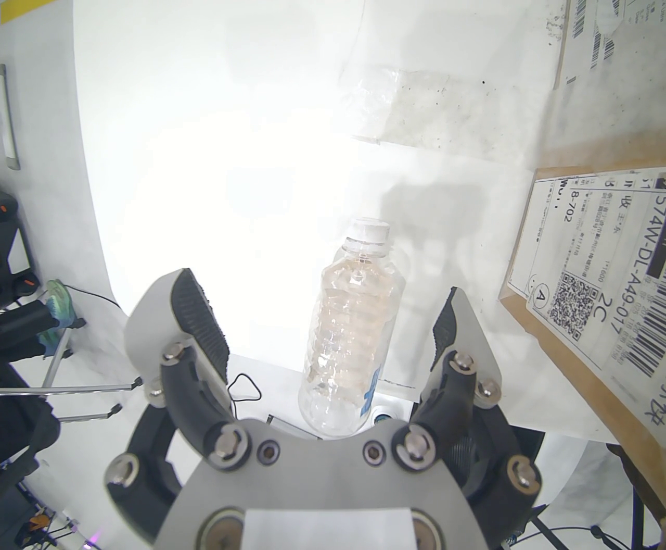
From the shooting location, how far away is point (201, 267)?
258 mm

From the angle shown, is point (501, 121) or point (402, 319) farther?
point (402, 319)

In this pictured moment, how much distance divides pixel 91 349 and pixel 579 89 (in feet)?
6.775

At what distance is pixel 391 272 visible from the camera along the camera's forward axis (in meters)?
0.184

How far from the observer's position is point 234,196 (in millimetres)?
221

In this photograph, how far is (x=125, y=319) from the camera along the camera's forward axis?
4.011 feet

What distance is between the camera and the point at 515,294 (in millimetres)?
169

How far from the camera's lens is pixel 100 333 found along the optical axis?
51.95 inches

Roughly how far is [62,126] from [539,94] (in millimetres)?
1553

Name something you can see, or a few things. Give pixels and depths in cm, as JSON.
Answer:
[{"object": "blue label", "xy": [369, 399], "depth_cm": 20.1}]

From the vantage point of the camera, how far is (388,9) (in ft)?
0.489

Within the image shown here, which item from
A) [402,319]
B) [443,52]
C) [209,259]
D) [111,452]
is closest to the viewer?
[443,52]

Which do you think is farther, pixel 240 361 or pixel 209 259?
pixel 240 361

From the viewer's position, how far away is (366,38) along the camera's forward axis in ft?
0.518

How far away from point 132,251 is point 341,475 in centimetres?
32.3

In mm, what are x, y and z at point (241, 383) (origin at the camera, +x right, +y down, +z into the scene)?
(-400, 509, 1178)

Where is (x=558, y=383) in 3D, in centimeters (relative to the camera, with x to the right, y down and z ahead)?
(20.8, 9.4, 20.7)

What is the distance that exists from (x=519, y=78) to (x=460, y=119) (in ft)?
0.137
